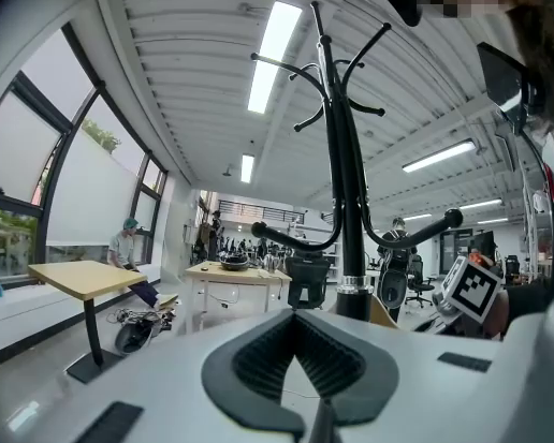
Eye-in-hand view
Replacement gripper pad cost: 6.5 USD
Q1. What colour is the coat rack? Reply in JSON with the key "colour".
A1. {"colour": "black"}

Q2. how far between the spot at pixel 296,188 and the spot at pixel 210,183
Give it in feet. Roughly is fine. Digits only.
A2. 8

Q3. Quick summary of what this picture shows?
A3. A wide-angle view of a workshop-like room with a black coat rack in front of the gripper, light wood-topped tables, a person sitting by the windows and lots of gear in the background.

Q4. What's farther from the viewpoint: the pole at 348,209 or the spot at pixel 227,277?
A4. spot at pixel 227,277

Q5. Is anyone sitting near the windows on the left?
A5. Yes, someone is sitting by the windows.

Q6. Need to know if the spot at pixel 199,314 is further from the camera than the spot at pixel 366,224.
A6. Yes.

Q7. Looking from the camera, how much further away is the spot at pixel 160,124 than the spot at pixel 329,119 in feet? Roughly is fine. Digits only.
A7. 6

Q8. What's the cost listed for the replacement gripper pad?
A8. 6.5 USD

